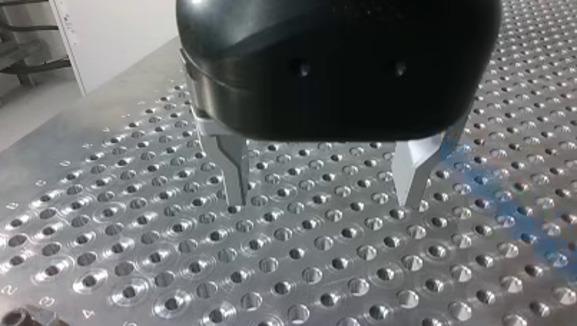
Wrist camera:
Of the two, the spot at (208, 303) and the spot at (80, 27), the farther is the spot at (80, 27).
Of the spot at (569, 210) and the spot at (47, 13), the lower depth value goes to the spot at (569, 210).
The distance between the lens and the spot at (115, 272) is 7.5 inches.
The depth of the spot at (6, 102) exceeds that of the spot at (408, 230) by 63.5 inches.
